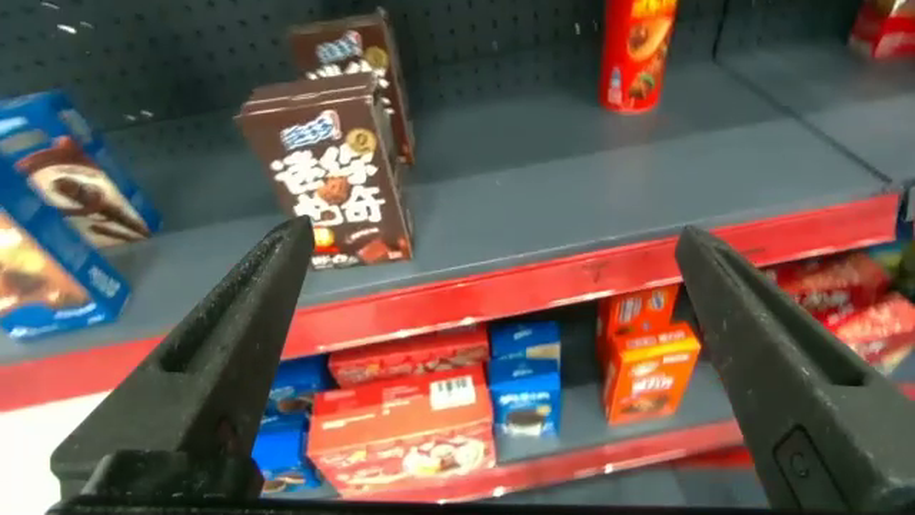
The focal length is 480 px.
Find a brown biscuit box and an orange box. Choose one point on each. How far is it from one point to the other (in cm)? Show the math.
Brown biscuit box: at (316, 128), depth ≈ 30.7 cm
Orange box: at (636, 312), depth ≈ 66.6 cm
Gap in the image plane ≈ 38.1 cm
Depth gap = 66.6 - 30.7 = 35.9 cm
Total distance = √(gap in the image plane² + depth gap²) = √(38.1² + 35.9²) = 52.3 cm
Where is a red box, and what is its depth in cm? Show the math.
Location: (402, 429)
Opposite edges: (310, 448), (492, 419)
Size in pixels = √((492 - 310)² + (448 - 419)²) = 184 px
Physical size ≈ 21.9 cm
Depth = focal length × physical size / size in pixels = 480 × 21.9 / 184 = 57.1 cm
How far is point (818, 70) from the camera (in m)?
0.516
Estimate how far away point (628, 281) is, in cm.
38.5
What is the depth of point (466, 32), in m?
0.524
